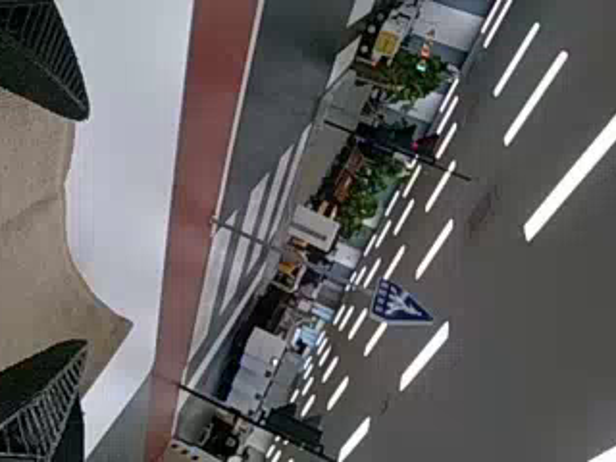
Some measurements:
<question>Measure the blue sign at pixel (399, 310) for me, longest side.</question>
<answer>0.45 meters</answer>
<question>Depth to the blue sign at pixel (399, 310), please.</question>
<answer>3.27 meters</answer>
